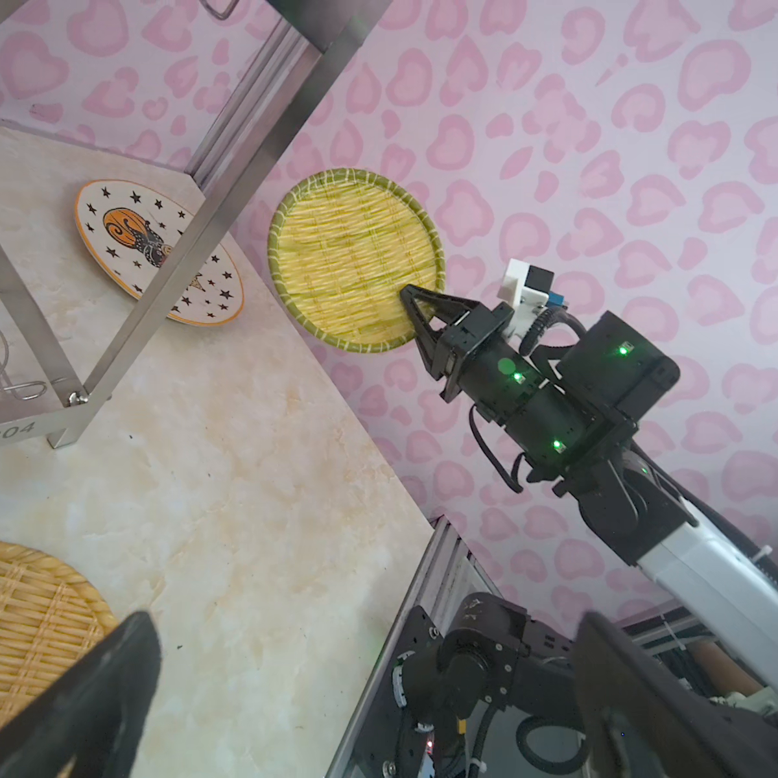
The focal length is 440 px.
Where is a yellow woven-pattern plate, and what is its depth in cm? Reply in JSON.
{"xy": [354, 236], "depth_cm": 43.4}
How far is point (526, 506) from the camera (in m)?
0.720
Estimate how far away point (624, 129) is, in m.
0.565
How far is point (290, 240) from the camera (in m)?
0.411
